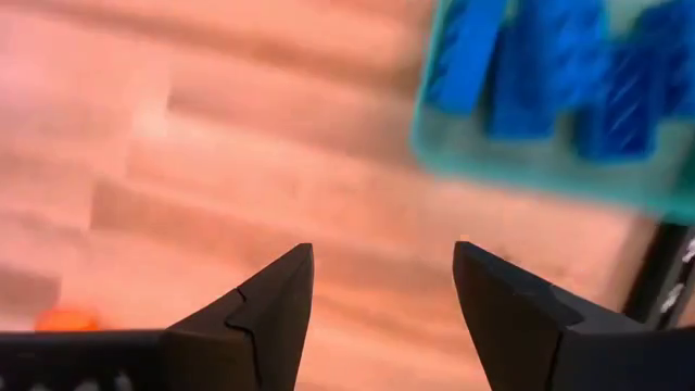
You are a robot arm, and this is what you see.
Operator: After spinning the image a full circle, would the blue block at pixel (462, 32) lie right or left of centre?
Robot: right
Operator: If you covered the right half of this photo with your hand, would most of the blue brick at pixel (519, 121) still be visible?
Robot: no
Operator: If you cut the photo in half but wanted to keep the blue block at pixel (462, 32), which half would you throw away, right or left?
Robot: left
